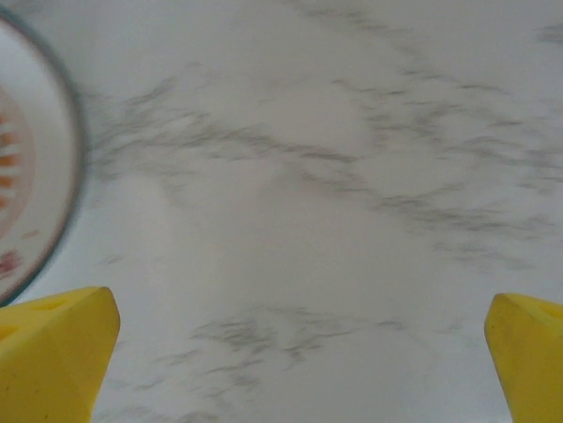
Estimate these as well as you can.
**what sideways move puts the gripper in line with the round plate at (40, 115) in mm?**
162mm left

**Need the vertical delta between the gripper's pointing axis and the round plate in end-effector coordinates. Give it in mm.**
6mm up

**What is the forward (approach-axis) distance from the jaw tips to the round plate in mm?**
147mm

